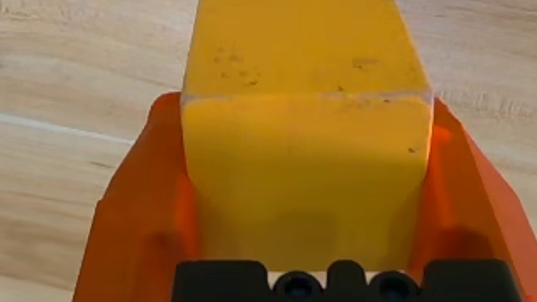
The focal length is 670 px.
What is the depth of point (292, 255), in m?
0.126
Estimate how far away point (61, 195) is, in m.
0.282
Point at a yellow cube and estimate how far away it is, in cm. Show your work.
Position in the image: (307, 102)
Edge pixels: (183, 129), (429, 129)
Apparent size = 429 - 183 = 246 px
Actual size ≈ 4.1 cm
Distance from the camera = focal length × actual size / apparent size = 670 × 4.1 / 246 = 11.2 cm
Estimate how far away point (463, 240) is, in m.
0.101
